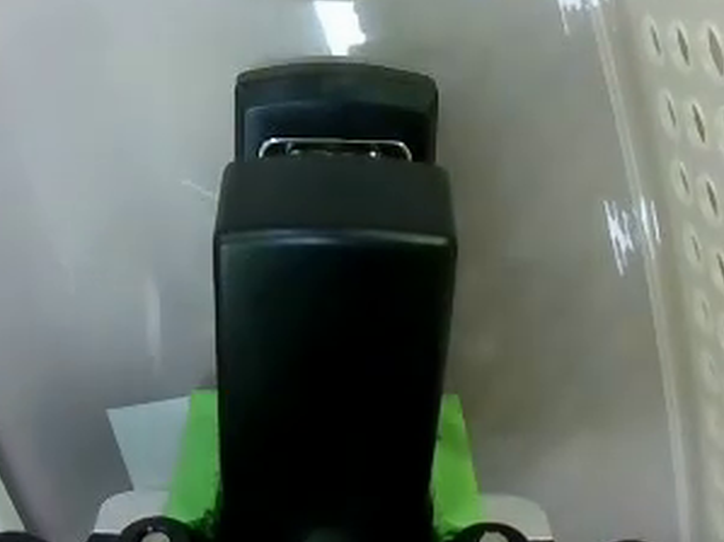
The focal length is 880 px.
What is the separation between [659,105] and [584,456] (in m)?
0.07

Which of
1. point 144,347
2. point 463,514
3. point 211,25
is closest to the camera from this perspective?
point 463,514

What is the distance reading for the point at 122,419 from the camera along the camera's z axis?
0.17 meters

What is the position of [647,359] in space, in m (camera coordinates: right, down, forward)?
(0.056, 0.018, 0.165)

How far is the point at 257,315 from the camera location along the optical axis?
9.3 cm

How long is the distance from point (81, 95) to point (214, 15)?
0.03m

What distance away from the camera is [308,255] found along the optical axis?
9.0 centimetres

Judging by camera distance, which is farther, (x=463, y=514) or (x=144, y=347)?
(x=144, y=347)

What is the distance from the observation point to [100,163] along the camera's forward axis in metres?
0.15

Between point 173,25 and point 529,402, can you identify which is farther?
point 529,402

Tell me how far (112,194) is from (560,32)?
85 millimetres

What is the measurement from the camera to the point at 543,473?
0.17m

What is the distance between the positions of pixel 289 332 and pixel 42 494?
0.11 metres

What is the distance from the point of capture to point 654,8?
0.12 metres

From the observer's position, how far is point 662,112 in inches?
5.44

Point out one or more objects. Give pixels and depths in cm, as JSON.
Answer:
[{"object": "black stapler", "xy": [335, 356], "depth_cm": 9.6}]

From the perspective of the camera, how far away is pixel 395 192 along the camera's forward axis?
0.315 feet

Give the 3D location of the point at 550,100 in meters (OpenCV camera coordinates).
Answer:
(0.033, -0.029, 0.149)
